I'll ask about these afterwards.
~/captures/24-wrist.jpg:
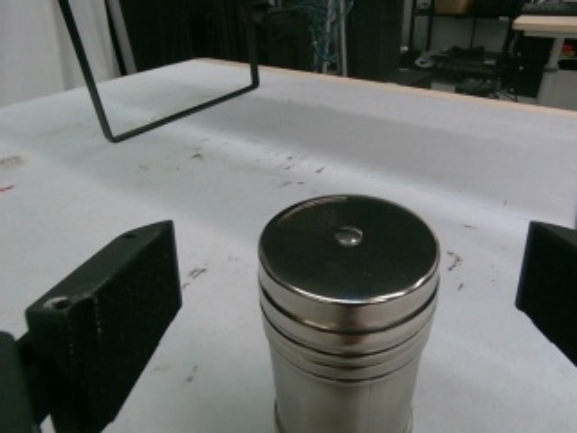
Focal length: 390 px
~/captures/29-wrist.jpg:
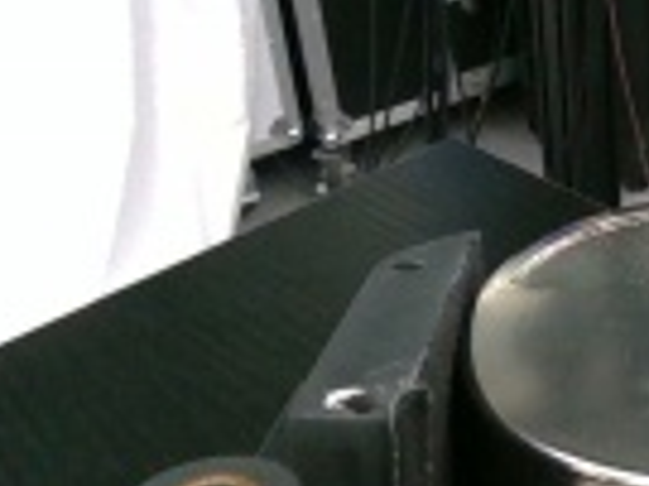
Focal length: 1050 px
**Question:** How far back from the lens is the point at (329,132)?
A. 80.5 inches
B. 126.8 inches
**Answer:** A

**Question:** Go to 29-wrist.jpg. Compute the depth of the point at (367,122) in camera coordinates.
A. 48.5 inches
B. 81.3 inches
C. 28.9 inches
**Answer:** B

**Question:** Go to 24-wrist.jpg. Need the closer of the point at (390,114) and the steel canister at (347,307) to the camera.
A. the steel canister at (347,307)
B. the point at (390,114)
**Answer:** A

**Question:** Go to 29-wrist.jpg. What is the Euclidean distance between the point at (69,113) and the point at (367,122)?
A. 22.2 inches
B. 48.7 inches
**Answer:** A

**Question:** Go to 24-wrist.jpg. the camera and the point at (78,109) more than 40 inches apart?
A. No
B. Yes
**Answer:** A

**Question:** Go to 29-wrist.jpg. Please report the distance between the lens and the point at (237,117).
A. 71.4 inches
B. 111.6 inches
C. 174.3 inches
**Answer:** A

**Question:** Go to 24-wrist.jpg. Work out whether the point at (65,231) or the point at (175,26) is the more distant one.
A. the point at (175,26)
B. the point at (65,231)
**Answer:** A

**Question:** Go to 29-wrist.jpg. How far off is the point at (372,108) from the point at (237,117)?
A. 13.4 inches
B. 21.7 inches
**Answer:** A

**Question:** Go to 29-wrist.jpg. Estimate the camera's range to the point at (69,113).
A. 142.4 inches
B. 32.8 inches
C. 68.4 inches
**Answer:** C

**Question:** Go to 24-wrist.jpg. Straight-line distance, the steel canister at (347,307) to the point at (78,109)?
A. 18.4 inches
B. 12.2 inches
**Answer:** A

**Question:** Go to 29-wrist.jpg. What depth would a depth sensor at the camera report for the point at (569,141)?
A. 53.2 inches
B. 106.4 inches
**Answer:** A

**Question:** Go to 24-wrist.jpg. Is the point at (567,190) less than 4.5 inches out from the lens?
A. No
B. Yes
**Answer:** A

